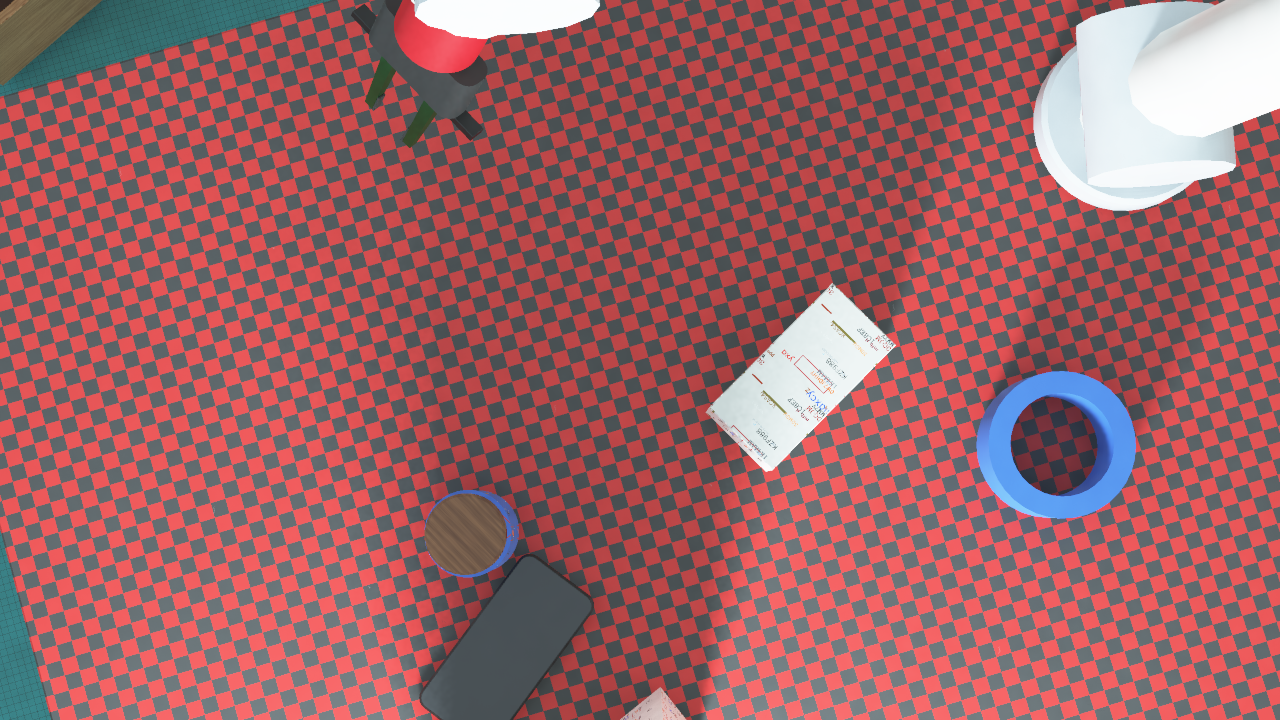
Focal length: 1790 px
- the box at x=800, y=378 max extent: 0.4 feet
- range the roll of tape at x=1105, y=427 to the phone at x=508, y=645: 1.6 feet
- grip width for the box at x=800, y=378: 0.2 feet
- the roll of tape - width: 0.4 feet
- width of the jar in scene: 0.2 feet
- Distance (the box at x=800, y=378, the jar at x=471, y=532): 0.9 feet
